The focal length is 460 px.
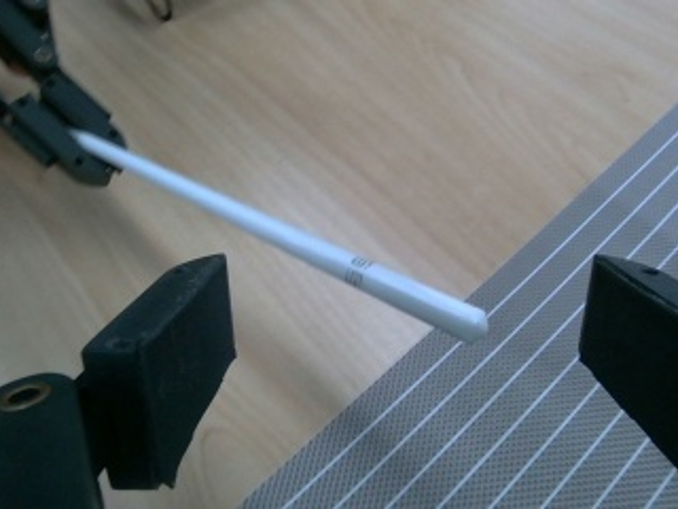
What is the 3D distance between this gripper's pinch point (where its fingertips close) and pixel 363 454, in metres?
0.10

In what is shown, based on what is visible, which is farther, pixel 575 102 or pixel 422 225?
pixel 575 102

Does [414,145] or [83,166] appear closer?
[83,166]

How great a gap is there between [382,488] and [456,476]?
0.03 metres

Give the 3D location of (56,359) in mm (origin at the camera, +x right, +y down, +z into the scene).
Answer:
(-123, 46, 208)

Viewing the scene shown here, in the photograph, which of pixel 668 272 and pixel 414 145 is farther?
pixel 414 145

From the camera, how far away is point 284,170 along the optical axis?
251mm

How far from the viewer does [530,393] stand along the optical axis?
185 mm

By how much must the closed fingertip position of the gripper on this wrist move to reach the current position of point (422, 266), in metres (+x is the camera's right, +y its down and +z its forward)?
(0.024, -0.001, 0.105)

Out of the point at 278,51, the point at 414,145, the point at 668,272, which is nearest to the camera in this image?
the point at 668,272

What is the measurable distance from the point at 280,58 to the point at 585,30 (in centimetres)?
19.9

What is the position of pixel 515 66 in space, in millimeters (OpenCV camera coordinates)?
(109, -116, 277)

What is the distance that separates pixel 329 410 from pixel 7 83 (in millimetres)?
284

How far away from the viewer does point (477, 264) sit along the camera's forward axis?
215 millimetres

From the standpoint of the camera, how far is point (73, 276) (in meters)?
0.23

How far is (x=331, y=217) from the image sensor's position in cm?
23.4

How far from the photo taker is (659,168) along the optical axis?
23.3cm

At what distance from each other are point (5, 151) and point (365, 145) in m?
0.20

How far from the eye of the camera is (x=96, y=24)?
12.74 inches

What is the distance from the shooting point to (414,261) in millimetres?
218

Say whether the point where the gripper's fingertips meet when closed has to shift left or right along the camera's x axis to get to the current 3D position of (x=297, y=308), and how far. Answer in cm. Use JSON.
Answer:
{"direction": "left", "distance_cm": 3.4}

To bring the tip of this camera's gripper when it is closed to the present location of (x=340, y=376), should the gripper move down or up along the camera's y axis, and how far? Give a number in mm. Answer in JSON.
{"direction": "down", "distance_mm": 45}

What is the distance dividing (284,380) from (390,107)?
0.17m

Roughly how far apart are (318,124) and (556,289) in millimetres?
155

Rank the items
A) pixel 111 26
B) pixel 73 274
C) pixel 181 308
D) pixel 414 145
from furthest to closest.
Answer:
pixel 111 26 > pixel 414 145 > pixel 73 274 > pixel 181 308

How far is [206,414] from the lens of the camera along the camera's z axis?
0.629 feet

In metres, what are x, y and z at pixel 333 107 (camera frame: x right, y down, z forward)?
(-0.003, -0.086, 0.270)
